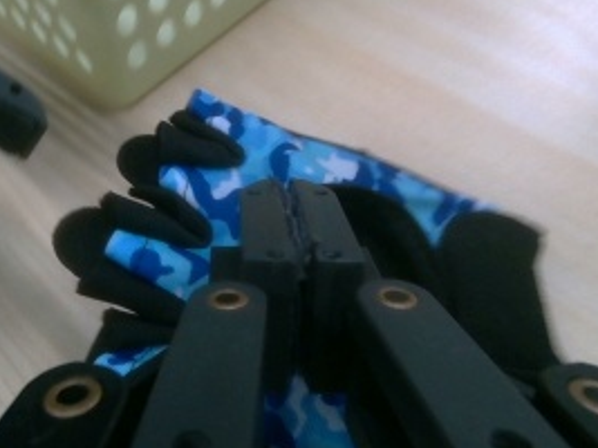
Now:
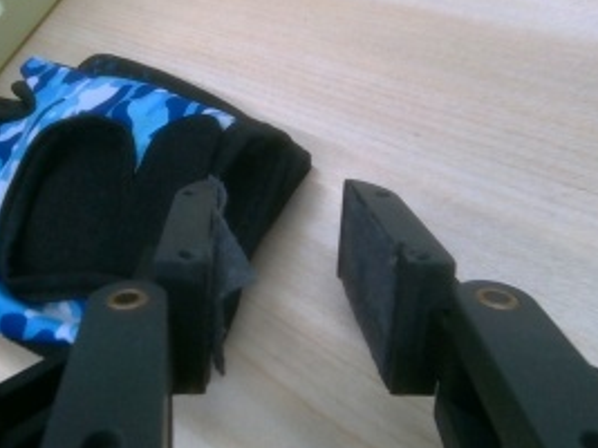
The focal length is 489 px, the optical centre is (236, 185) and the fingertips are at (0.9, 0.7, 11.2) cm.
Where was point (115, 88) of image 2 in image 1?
[350, 161]
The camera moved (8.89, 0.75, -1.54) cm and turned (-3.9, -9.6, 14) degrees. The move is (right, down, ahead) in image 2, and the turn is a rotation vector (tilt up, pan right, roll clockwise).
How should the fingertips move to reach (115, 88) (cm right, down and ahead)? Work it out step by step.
Same point in image 1: (350, 161)
Lens distortion: small
Without the rotation = (350, 161) rotated by (3.9, 9.6, -14) degrees = (427, 86)
Disparity in x = 427 − 115 = 312 px
Pixels from centre = 427 − 236 = 191 px
Depth = (focal length × move right − pixels from centre × move ahead) ÷ disparity = (489 × 8.89 − 191 × (-1.54)) ÷ 312 = (4347.21 − (-294.14)) ÷ 312 = 4641.35 ÷ 312 = 14.9 cm
Right of the camera = (x − centre x) × depth ÷ focal length = (115 − 236) × 14.9 ÷ 489 = -3.7 cm
Down from the camera = (y − centre y) × depth ÷ focal length = (88 − 185) × 14.9 ÷ 489 = -3.0 cm
Offset = (right, down, depth) − fingertips = (-3.7, -3.0, 14.9) − (0.9, 0.7, 11.2) = (-4.6, -3.7, 3.7) cm
Between the fingers? no
